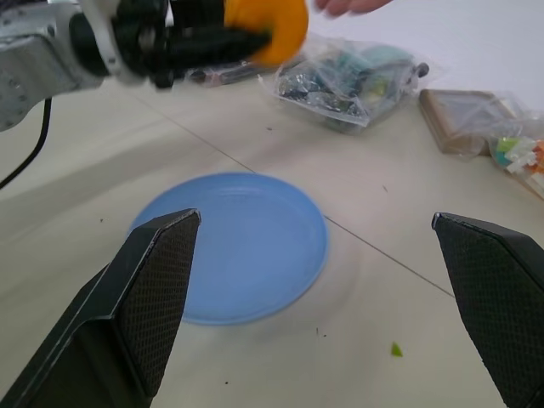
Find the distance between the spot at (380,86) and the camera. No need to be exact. 587 mm
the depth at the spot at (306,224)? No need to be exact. 366 mm
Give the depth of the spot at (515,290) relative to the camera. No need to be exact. 67 mm
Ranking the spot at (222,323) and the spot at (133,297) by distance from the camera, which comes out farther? the spot at (222,323)
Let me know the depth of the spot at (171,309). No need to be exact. 77 mm
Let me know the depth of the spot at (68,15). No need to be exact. 240 mm
